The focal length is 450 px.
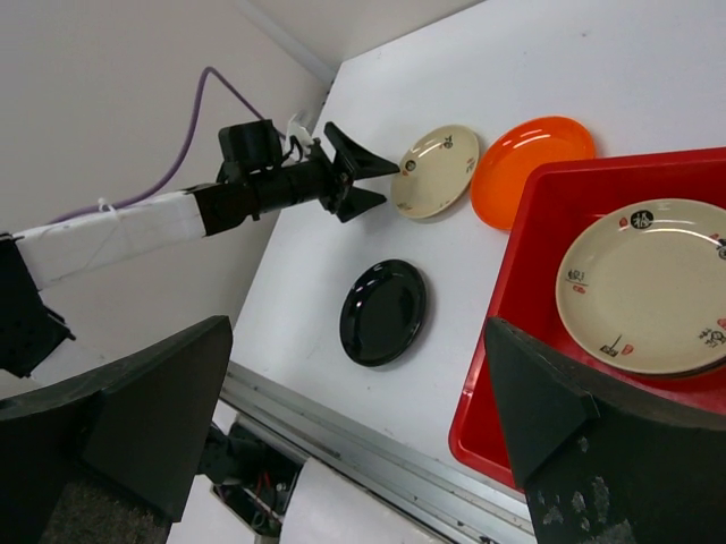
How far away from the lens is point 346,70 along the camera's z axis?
97.3 centimetres

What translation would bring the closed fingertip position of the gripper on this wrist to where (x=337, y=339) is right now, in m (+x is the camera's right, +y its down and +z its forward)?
(-0.046, 0.085, 0.508)

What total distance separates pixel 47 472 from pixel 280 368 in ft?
2.224

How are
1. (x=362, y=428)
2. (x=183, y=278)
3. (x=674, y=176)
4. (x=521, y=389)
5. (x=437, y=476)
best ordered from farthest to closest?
(x=183, y=278) > (x=362, y=428) > (x=437, y=476) > (x=674, y=176) > (x=521, y=389)

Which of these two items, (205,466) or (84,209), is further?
(84,209)

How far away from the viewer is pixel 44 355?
1.425ft

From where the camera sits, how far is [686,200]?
360mm

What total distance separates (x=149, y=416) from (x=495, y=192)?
1.687 ft

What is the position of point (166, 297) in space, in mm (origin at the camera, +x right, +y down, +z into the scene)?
(-392, 55, 840)

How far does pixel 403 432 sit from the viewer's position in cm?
51.8

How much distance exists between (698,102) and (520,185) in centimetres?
18.5

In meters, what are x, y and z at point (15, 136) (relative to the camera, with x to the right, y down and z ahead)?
(-0.556, -0.206, 0.684)

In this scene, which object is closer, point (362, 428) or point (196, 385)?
point (196, 385)

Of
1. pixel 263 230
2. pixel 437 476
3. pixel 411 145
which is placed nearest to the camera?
pixel 437 476

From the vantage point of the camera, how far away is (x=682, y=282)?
0.349m

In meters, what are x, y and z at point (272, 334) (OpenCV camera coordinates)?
(-0.175, 0.116, 0.779)

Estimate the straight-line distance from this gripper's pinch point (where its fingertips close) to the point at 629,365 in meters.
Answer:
0.290

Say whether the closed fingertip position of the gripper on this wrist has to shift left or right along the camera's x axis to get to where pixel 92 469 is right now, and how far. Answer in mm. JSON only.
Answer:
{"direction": "left", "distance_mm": 45}

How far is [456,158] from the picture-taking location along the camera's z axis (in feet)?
2.043

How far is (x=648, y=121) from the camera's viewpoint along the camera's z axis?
1.496ft

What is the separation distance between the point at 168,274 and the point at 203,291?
75 millimetres

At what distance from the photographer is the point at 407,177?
26.71 inches

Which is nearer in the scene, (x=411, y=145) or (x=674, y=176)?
(x=674, y=176)

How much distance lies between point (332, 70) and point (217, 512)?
0.932 metres

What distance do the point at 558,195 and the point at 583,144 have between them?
0.094m

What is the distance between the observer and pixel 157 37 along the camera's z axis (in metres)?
0.809

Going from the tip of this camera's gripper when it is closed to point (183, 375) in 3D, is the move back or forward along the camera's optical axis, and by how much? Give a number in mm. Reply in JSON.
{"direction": "back", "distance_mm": 34}
